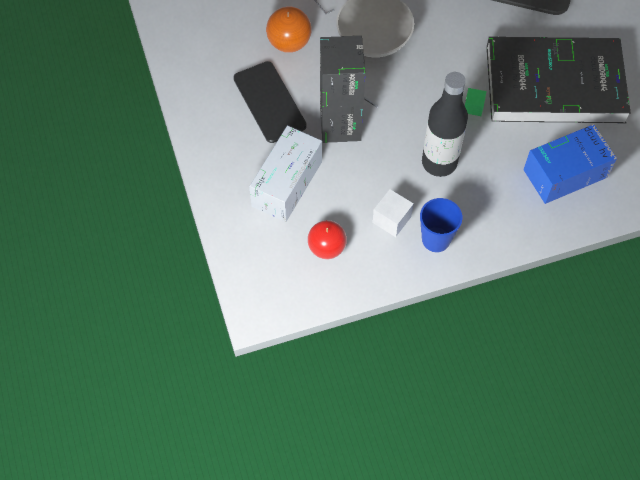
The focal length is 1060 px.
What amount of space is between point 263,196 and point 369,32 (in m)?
0.404

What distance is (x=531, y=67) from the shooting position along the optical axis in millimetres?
1815

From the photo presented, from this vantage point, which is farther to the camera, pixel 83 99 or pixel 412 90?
pixel 83 99

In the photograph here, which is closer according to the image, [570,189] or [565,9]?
[570,189]

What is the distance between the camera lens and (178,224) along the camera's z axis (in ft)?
8.387

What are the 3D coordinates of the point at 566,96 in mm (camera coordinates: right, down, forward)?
(414, -241, 1788)

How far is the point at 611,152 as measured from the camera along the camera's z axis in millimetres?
1700

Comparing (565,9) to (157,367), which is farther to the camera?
(157,367)

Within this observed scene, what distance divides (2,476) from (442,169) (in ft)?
3.974

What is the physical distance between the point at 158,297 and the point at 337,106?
37.26 inches

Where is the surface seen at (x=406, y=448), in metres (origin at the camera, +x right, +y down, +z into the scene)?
(0.188, 0.453, 2.310)

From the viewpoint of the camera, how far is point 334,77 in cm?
161.6

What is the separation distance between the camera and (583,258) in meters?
2.514

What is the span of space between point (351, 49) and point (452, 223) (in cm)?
31.3

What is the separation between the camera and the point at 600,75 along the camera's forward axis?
1807 mm

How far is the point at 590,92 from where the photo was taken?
1.791m

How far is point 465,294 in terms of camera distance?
247.3 centimetres
